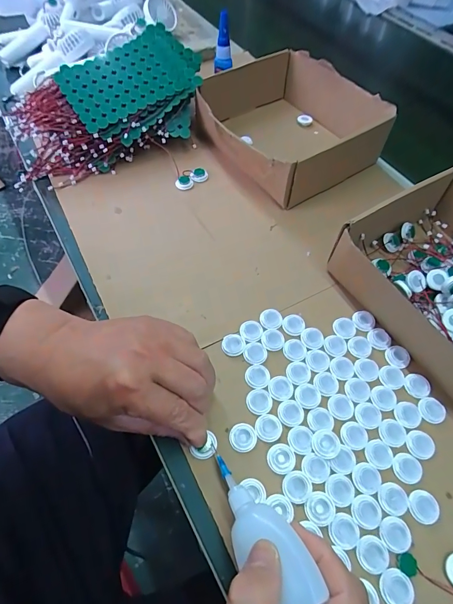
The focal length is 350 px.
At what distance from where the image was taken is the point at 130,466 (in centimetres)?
41.7

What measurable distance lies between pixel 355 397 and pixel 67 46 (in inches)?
24.67

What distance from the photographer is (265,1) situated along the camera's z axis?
119.7 cm

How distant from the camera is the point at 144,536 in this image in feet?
2.803

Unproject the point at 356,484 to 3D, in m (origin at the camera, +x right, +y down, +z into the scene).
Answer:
(0.104, 0.145, 0.279)

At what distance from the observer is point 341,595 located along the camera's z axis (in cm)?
19.1

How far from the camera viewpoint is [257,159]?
16.73 inches

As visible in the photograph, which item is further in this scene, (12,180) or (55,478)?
(12,180)

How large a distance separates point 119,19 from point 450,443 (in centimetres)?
76.0

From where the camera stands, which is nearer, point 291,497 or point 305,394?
point 291,497

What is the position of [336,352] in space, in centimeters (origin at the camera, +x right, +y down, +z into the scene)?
(10.7, 4.9, 33.9)

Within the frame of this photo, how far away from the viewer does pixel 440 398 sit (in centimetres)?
31.9

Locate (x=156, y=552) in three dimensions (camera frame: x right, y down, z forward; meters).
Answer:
(-0.167, 0.599, 0.835)

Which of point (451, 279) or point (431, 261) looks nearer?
point (451, 279)

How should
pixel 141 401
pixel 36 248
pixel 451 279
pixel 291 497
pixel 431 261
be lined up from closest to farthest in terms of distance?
pixel 141 401, pixel 291 497, pixel 451 279, pixel 431 261, pixel 36 248

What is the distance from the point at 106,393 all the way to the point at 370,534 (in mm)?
221

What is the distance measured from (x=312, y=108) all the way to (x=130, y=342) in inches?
18.90

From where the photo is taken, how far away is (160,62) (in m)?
0.458

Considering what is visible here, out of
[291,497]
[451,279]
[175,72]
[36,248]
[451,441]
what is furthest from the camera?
[36,248]

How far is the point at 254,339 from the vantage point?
0.343 metres

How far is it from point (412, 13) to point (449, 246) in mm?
762

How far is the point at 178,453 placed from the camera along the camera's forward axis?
0.290 metres

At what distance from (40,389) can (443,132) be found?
3.702 feet
